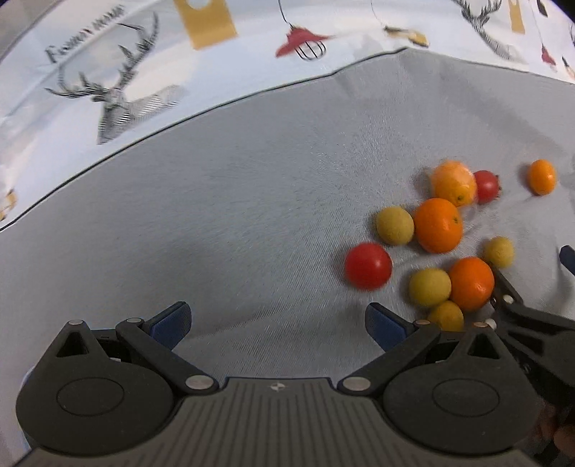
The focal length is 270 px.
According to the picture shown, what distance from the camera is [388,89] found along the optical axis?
21.0cm

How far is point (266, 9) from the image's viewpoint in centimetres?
24.7

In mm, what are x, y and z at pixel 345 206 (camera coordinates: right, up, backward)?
(44, 23, -179)

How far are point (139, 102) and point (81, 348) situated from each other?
11.18 inches

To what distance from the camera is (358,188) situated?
0.183 metres

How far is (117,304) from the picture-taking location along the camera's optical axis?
0.566ft

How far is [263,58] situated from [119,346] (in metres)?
0.297

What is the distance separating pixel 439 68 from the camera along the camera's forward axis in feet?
0.676

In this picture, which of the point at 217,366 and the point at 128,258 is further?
the point at 128,258

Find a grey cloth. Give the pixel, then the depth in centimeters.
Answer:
(252,201), 18.9 centimeters

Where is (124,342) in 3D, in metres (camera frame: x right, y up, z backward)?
(-0.054, -0.035, -0.076)

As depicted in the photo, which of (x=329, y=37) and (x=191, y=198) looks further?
(x=329, y=37)

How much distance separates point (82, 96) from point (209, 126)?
23.7 cm

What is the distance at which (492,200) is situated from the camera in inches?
6.53

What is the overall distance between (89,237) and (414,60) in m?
0.367

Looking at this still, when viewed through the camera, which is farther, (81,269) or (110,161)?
(110,161)

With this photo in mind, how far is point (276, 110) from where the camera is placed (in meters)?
0.218

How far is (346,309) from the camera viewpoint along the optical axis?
0.510 feet
